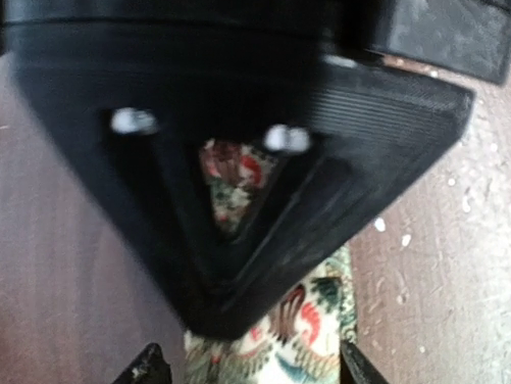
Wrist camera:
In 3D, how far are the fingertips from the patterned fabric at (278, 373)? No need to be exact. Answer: 20 millimeters
